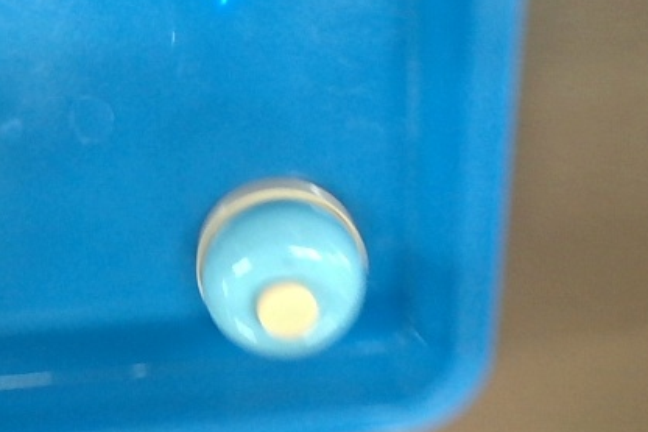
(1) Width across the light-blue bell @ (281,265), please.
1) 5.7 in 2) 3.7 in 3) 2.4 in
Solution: 3
